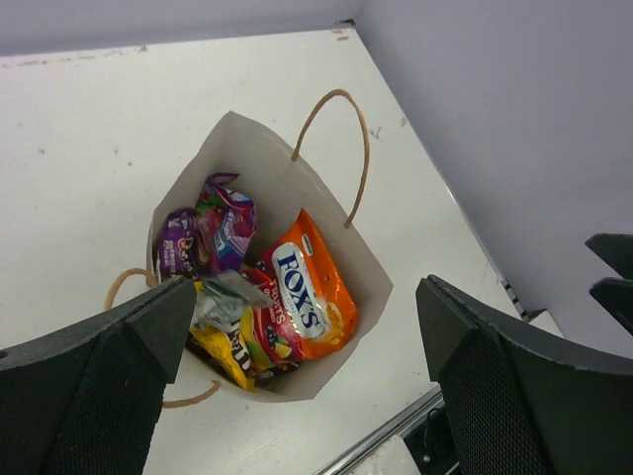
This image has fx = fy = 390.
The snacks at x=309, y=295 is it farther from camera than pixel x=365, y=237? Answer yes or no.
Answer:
no
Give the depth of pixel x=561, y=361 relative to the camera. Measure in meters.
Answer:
approximately 0.066 m
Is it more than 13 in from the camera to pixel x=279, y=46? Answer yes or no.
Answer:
yes
